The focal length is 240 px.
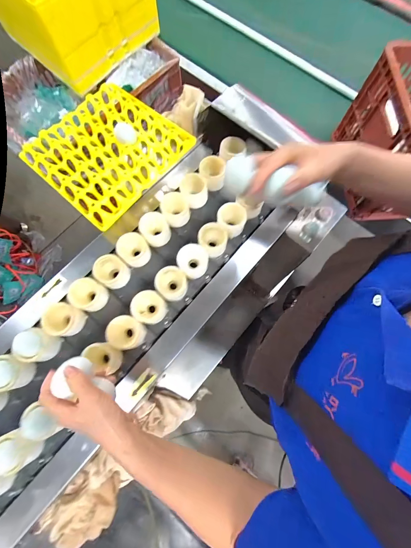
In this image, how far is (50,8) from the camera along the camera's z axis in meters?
0.467

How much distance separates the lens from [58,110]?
0.663 metres

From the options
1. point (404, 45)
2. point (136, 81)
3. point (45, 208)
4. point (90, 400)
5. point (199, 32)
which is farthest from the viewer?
point (45, 208)

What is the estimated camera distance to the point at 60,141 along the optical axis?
567 mm

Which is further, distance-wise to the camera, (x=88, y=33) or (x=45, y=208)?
(x=45, y=208)

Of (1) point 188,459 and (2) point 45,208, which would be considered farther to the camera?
(2) point 45,208

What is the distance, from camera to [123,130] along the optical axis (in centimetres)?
52.6

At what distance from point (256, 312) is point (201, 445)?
890 mm

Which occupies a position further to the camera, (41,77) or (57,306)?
(41,77)

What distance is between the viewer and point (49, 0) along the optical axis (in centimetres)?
45.9

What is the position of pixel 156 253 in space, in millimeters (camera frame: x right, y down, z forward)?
(-108, -46, 537)

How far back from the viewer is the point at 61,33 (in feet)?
1.652

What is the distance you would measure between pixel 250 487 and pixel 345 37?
163.5 centimetres

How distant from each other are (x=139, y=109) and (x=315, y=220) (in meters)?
0.485

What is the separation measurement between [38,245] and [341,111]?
172.3cm

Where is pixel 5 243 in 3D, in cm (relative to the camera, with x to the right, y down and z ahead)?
(-109.0, -16.8, 133.1)

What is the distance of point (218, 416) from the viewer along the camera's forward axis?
1.369 m

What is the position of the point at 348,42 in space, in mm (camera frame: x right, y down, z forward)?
(643, -1044, 1100)

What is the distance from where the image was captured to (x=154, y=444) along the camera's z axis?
13.08 inches

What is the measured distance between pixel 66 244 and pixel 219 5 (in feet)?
4.594

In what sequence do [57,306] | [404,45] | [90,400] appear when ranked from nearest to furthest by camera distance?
[90,400]
[57,306]
[404,45]

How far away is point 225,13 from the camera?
90.3 centimetres

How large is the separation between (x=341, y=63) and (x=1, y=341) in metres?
1.746
